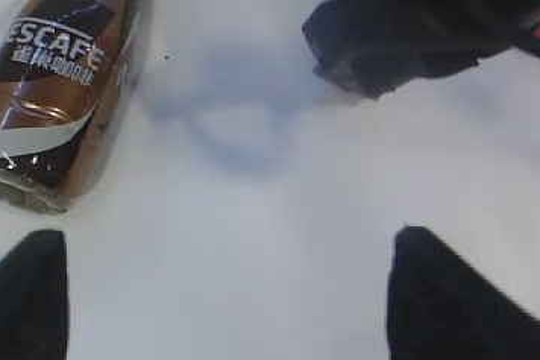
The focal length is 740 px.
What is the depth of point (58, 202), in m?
0.309
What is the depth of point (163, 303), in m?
0.337
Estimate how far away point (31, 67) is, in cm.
31.0
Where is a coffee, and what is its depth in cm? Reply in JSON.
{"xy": [58, 72], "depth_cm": 31.0}
